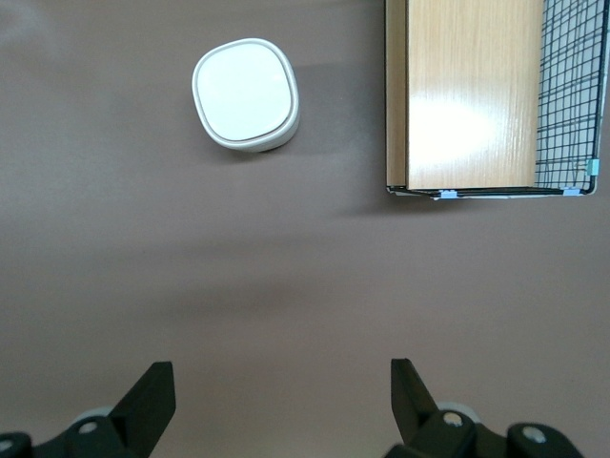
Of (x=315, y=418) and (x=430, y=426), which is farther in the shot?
(x=315, y=418)

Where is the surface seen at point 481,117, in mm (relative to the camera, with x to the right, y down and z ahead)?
(205, -133, 434)

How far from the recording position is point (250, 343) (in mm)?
650

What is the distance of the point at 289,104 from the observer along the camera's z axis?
1.537ft

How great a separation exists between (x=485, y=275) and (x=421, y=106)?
0.331 m

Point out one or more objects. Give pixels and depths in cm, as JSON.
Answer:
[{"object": "wooden box", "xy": [472, 95], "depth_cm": 43.2}, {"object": "trash can", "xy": [246, 93], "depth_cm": 46.4}]

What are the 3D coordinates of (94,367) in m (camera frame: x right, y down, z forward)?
(-0.395, 0.254, 0.670)

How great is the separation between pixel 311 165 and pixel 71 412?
641 mm

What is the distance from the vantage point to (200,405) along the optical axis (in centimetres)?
66.9

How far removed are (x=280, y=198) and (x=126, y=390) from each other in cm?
45.7

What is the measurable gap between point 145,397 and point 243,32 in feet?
1.972

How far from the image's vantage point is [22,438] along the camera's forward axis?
0.091 meters

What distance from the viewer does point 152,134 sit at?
0.612 m

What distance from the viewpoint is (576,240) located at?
60.3 centimetres

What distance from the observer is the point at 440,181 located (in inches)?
17.53

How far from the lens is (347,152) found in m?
0.602

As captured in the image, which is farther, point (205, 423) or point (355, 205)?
point (205, 423)

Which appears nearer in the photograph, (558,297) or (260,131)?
(260,131)
